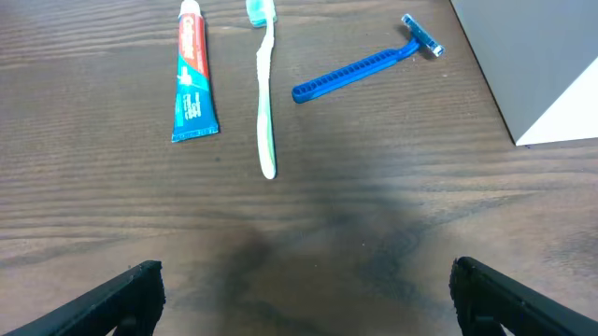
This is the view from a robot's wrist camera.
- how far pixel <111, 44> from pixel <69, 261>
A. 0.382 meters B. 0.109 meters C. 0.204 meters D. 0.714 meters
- C
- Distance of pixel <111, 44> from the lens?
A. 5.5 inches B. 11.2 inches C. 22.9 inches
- B
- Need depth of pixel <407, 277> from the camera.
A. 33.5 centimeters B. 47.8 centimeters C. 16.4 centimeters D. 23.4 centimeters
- C
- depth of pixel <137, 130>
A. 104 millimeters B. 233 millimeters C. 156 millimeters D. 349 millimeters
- B
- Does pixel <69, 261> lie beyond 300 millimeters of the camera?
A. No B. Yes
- A
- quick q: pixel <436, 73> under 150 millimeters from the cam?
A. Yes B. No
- B
